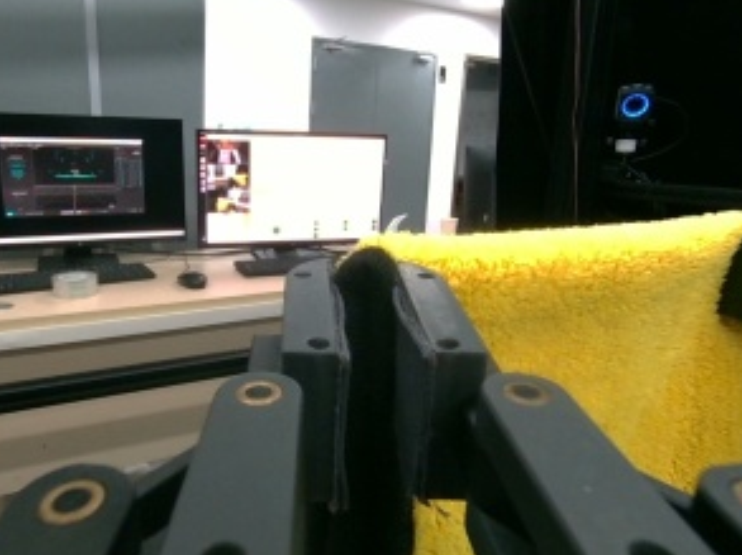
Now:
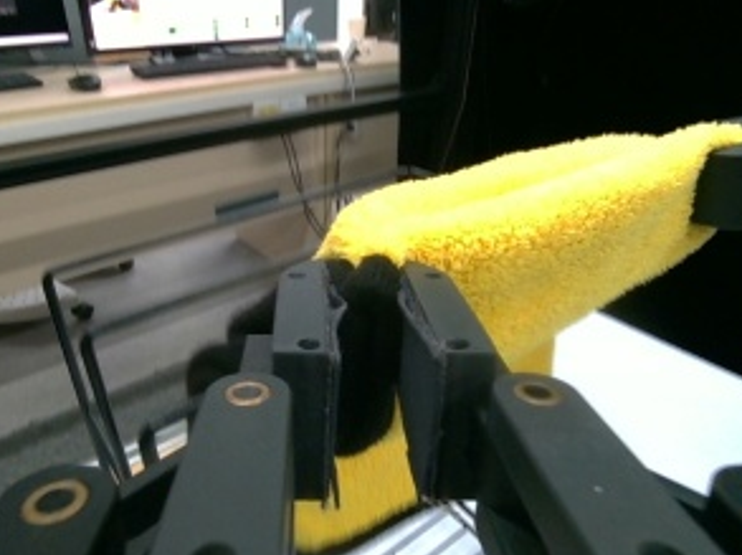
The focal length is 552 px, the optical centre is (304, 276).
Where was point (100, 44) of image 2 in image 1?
[210, 239]
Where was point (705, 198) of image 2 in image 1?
moved
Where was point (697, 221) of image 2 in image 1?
moved
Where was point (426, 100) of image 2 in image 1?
hidden
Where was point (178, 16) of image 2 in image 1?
[283, 218]
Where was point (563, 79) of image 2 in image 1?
hidden
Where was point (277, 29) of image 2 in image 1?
[373, 230]
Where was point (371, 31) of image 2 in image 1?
[461, 229]
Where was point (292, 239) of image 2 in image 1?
hidden
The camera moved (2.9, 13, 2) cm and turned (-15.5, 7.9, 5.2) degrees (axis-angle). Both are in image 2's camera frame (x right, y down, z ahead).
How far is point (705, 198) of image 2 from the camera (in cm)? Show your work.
In image 1: it moved, so can't triangulate
Depth ≈ 15.6 cm
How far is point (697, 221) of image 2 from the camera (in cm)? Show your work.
In image 1: it moved, so can't triangulate
Depth ≈ 16.1 cm
